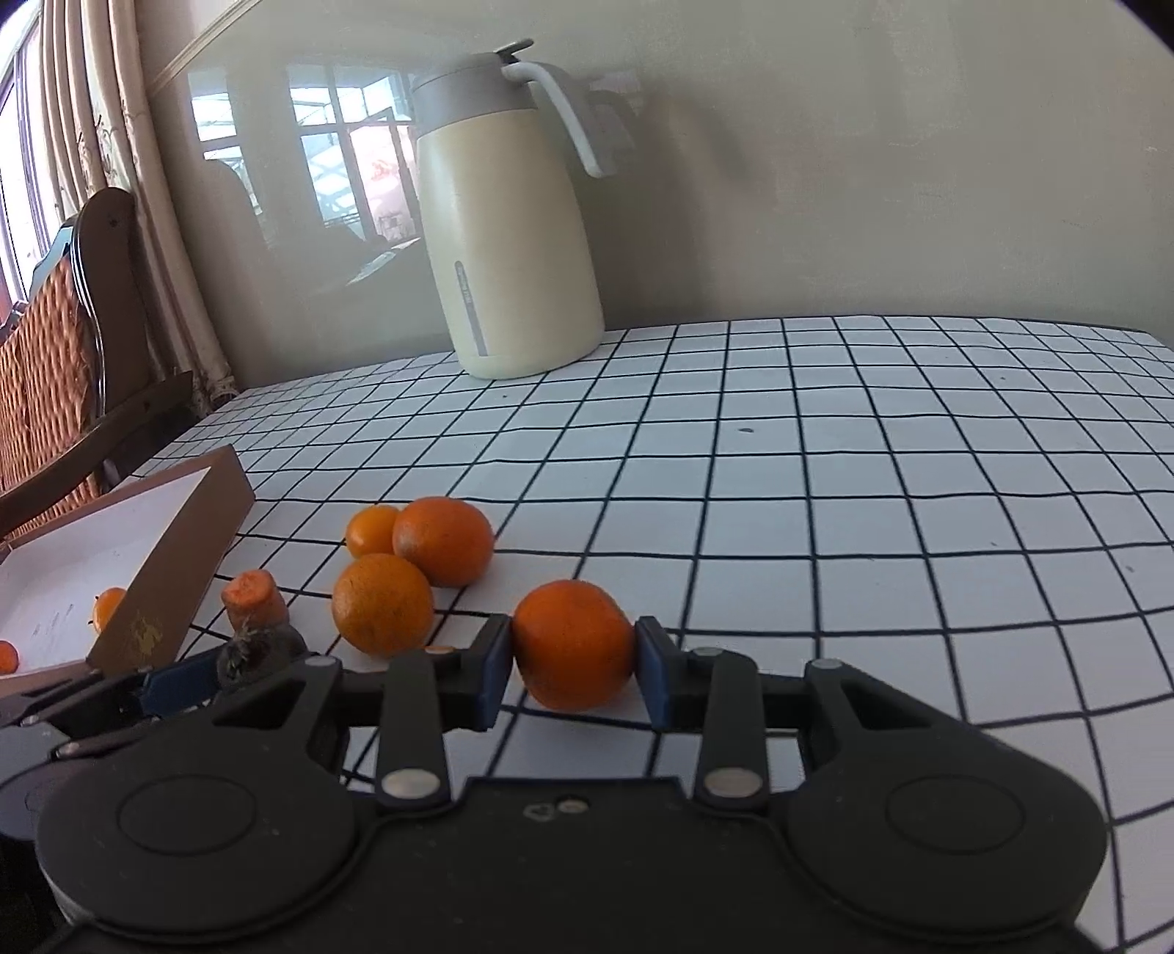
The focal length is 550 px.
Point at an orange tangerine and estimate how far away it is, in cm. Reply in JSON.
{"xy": [573, 646], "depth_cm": 12.5}
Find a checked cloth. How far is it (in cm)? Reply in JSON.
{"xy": [881, 477], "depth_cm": 22.9}
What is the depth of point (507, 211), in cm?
36.6
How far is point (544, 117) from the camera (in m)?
0.385
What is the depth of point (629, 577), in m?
0.213
